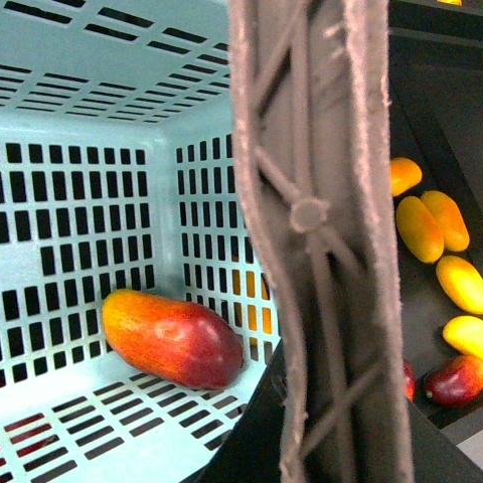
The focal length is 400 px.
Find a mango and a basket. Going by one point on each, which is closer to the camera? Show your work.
Mango: at (422, 233), depth ≈ 63.5 cm
Basket: at (93, 178), depth ≈ 31.2 cm
Depths: 31.2 < 63.5
Closer: basket
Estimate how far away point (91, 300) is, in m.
0.314
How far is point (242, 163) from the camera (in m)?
0.077
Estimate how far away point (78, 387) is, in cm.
29.8
